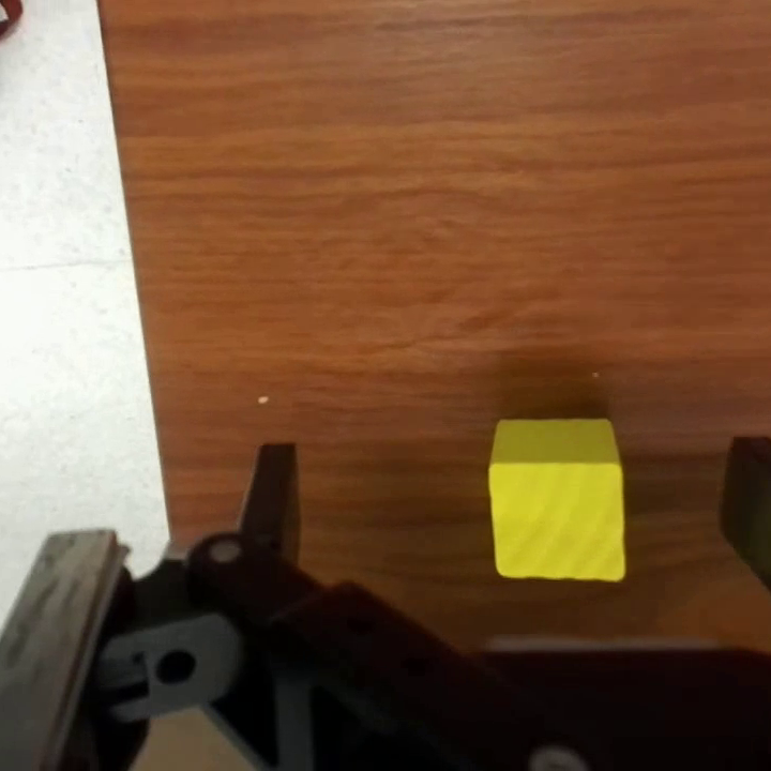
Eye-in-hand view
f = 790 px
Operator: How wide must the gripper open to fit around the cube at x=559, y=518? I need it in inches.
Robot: About 1.2 inches.
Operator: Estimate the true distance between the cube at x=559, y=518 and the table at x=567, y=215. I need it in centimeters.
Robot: About 7.6 centimeters.
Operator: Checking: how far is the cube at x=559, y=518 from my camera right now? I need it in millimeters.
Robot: About 180 millimeters.
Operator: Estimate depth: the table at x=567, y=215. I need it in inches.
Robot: About 7.8 inches.
